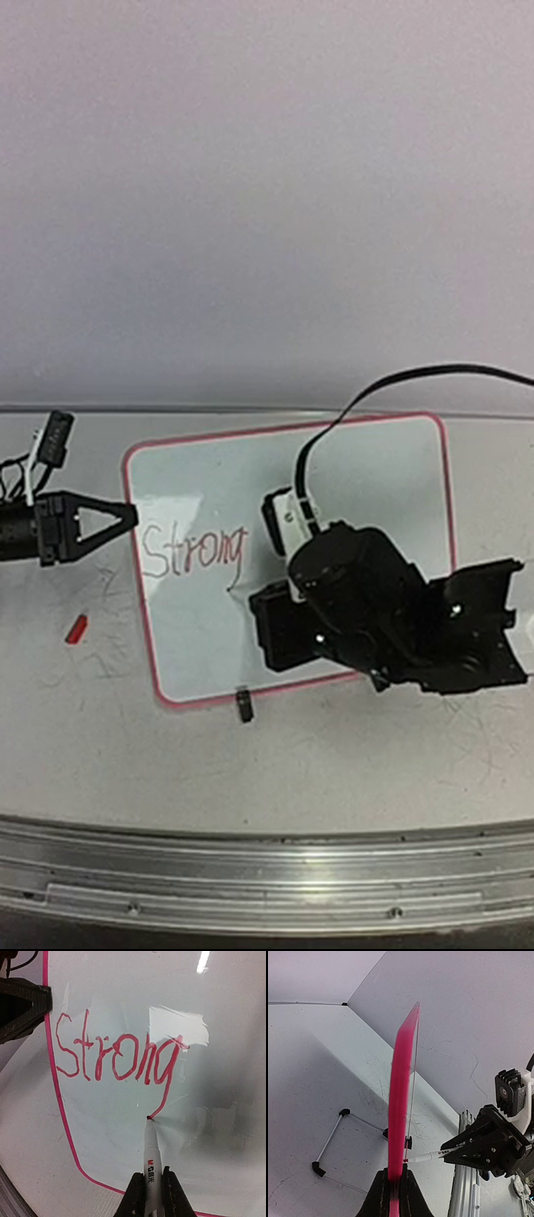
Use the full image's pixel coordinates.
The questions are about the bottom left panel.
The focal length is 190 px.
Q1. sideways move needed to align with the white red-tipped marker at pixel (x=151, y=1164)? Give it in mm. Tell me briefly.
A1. Best guess: 3 mm to the left.

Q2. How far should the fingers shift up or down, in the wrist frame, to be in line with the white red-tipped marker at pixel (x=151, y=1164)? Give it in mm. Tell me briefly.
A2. 6 mm up relative to the gripper axis.

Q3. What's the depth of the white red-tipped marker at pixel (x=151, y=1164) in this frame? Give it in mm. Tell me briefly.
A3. Approximately 96 mm.

